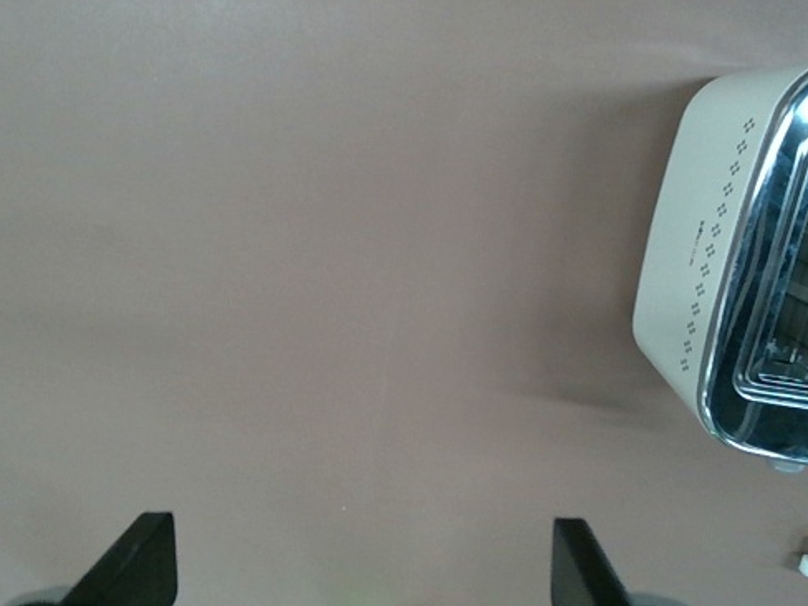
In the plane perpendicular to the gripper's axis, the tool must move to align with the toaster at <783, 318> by twenty-six centimetres right and two centimetres up.
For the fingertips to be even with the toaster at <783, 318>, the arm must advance twenty-five centimetres.
